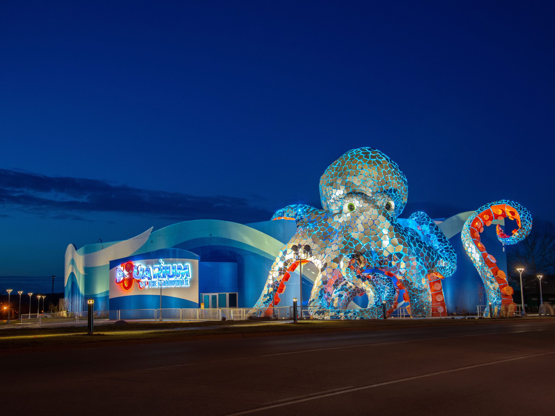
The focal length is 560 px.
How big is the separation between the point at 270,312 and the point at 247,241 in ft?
29.0

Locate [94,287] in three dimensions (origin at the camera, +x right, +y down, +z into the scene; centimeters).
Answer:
(-1539, 665, 4768)

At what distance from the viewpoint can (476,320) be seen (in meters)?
25.5

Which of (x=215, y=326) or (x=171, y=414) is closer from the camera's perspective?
(x=171, y=414)

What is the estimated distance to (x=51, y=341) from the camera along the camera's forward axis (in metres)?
14.8

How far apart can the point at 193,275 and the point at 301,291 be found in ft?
34.5

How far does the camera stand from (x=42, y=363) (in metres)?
10.7

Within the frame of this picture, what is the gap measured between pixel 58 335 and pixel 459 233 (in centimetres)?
2786

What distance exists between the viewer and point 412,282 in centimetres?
2593

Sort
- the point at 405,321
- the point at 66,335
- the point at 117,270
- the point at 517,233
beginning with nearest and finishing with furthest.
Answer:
the point at 66,335
the point at 405,321
the point at 517,233
the point at 117,270

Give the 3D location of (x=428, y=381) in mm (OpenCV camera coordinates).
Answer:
(2125, 2445, 7933)

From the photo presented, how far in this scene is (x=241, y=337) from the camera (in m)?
17.0

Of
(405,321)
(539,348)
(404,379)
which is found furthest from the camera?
(405,321)

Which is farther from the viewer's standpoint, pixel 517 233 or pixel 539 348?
pixel 517 233

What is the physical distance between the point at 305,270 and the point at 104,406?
92.3 feet

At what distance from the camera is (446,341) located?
46.5ft

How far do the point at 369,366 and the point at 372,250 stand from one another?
16979mm

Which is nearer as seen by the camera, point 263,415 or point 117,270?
point 263,415

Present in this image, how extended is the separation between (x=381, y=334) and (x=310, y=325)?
3955 mm

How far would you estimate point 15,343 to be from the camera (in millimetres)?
14349

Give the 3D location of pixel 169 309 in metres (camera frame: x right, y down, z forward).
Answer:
(-6.47, 6.08, 34.05)

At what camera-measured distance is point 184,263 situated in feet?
121

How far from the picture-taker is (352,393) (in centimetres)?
696
